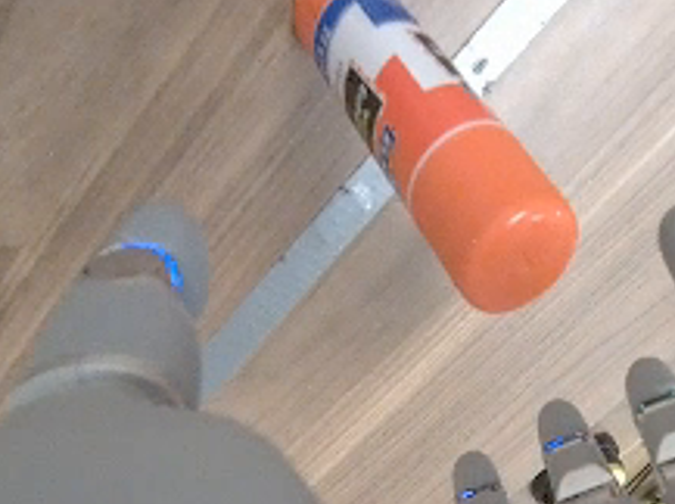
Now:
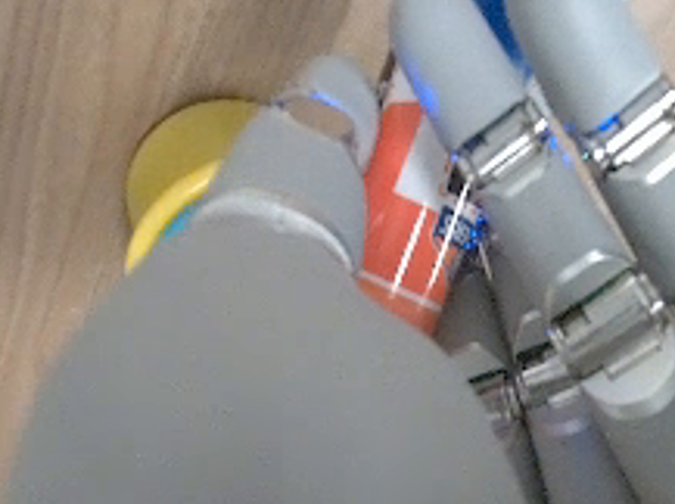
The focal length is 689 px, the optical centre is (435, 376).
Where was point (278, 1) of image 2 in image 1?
out of view
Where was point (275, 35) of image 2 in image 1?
out of view
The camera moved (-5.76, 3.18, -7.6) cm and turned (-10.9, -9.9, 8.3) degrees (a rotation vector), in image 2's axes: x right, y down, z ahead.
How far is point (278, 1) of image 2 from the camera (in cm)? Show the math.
Match in image 1: out of view, so can't triangulate
Depth by eye ≈ 22.8 cm
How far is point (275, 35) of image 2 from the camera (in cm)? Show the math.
Match in image 1: out of view, so can't triangulate
Depth by eye ≈ 23.6 cm
